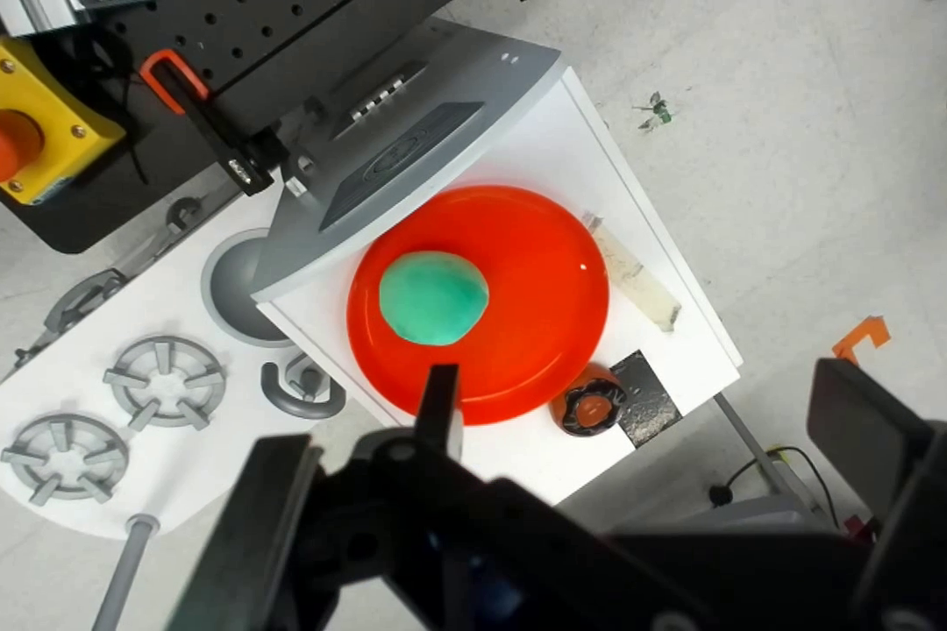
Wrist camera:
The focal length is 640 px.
Prompt: depth from camera for the orange plate
Report lengths in inches.
Response: about 18.3in

Prompt: how wide would u say the plush toy is
Report lengths in inches.
Response: about 2.7in

Prompt: What's the z-distance of the plush toy from the camera (inches)?
Response: about 15.4in

